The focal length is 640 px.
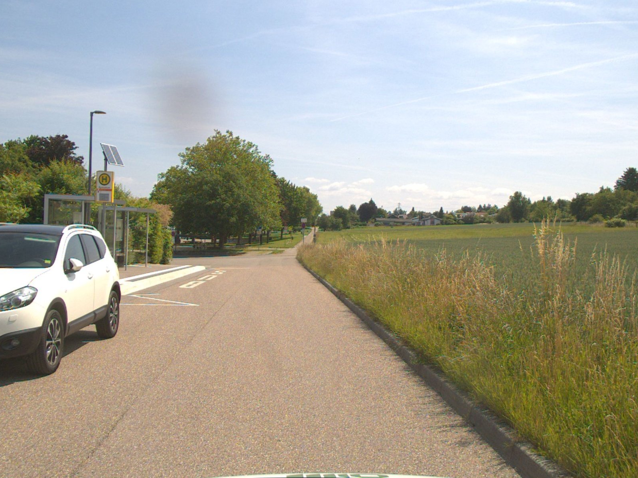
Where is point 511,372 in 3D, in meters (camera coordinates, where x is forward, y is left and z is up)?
(5.46, -1.62, -1.07)

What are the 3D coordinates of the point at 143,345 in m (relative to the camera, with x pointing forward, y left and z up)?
(9.17, 2.51, -1.45)

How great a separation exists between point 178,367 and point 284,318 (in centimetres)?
513

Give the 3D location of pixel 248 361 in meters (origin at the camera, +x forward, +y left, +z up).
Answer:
(8.06, 0.88, -1.47)

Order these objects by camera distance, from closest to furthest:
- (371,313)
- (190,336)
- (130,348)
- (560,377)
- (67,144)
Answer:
(560,377)
(130,348)
(190,336)
(371,313)
(67,144)

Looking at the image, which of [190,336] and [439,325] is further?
[190,336]

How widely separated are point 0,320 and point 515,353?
16.4ft

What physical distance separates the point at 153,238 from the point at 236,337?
28252mm

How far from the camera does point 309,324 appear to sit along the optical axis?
1195cm

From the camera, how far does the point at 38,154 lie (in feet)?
247

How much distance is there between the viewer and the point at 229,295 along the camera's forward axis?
18.2 metres

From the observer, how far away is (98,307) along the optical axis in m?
8.94

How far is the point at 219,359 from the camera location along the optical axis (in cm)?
819

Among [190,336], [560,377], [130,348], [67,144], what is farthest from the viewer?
[67,144]

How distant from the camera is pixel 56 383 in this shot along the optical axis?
6.71 meters

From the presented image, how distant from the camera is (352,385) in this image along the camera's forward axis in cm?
685

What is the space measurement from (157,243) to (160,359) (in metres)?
30.7

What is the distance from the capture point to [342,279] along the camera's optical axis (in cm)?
1974

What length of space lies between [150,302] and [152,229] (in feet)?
71.0

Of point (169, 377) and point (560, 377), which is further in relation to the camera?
point (169, 377)

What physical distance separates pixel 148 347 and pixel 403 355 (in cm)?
353

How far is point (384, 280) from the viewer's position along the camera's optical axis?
11798 mm
